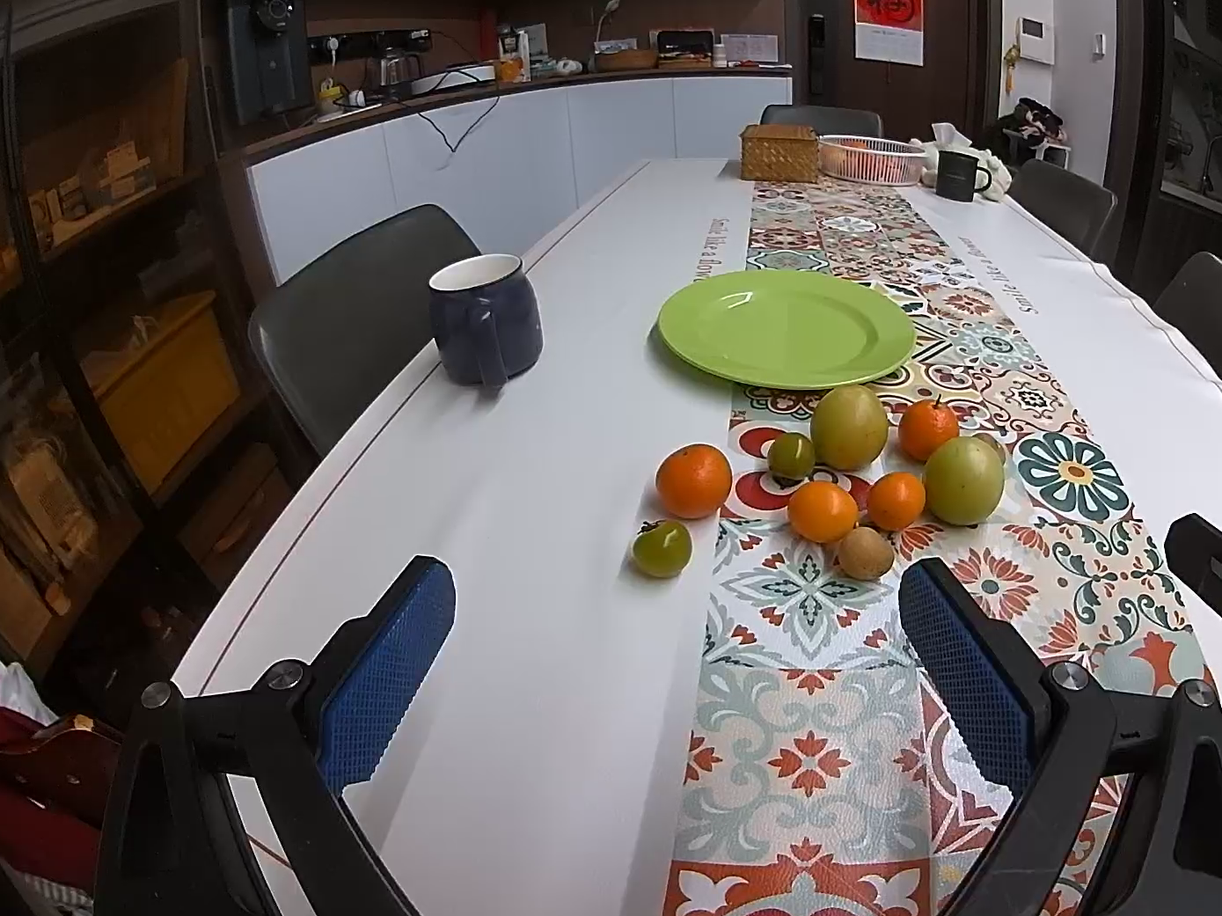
Q: If one were laid flat on top of the other, which could completely hide the other from above, the black mug at (485, 320) or the green tomato at (661, 550)? Answer in JSON.
A: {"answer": "the black mug"}
Q: Could a hand that only just wraps around the black mug at (485, 320) manage to wrap around the green tomato at (661, 550)? Answer in JSON.
A: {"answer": "yes"}
